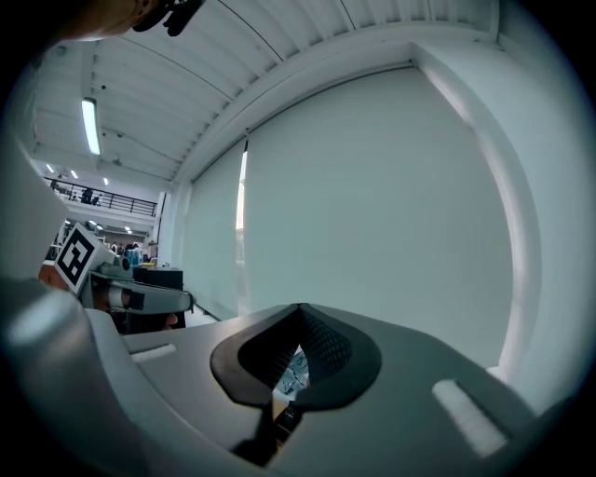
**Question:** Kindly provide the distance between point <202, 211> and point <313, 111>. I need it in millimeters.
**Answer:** Between point <202, 211> and point <313, 111>, the distance is 1788 mm.

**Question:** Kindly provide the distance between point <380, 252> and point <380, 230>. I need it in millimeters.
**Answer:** Between point <380, 252> and point <380, 230>, the distance is 104 mm.

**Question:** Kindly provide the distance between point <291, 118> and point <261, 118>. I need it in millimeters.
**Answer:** Between point <291, 118> and point <261, 118>, the distance is 452 mm.

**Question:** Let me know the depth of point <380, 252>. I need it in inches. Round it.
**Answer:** Seen from the camera, point <380, 252> lies at a depth of 23 in.

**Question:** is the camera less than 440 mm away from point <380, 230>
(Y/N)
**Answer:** N

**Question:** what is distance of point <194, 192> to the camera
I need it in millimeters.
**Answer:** From the viewpoint of this photo, point <194, 192> is 2028 mm away.

